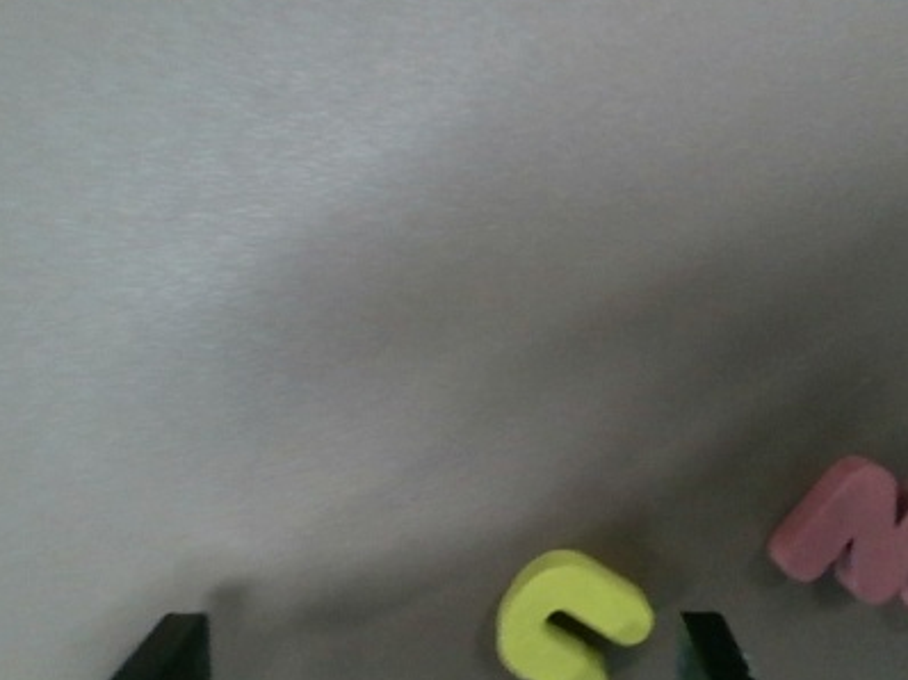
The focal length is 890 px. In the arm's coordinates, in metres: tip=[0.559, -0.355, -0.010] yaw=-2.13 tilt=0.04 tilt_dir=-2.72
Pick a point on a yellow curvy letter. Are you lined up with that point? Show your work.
Yellow curvy letter: at (530, 621)
Where the gripper would land: (444, 638)
Offset right in the picture ≈ 0.015 m
Offset up in the picture ≈ 0.006 m
Picture right, in the arm's axes = (cos(yaw), sin(yaw)) = (cos(-2.13), sin(-2.13)) = (-0.531, -0.848)
Picture up, in the arm's axes = (-sin(yaw), cos(yaw)) = (0.848, -0.531)
Move = offset right × picture right + offset up × picture up = 0.015 × (-0.531, -0.848) + 0.006 × (0.848, -0.531) = (-0.003, -0.016) m
New position = tip + move = (0.559, -0.355) + (-0.003, -0.016) = (0.556, -0.371) m
Distance to move = √((-0.003)² + (-0.016)²) = 0.016 m
Lined up (within 0.02 m)? 0.016 < 0.02, so yes
